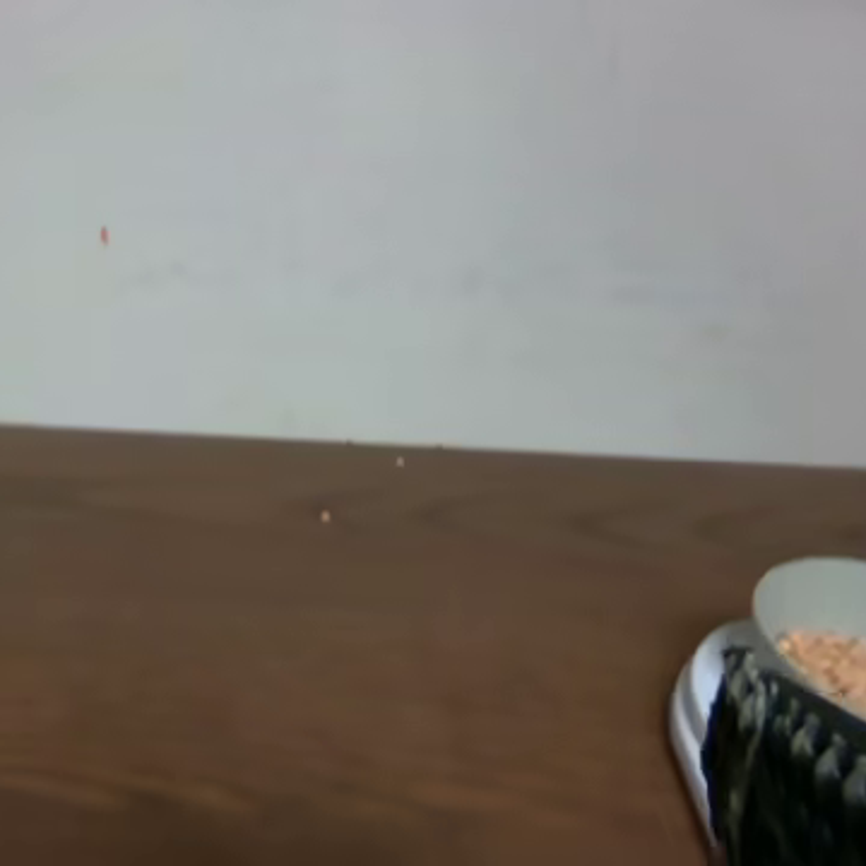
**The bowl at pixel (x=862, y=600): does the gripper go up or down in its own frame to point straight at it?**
Down.

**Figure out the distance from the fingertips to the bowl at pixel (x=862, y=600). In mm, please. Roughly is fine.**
About 397 mm.

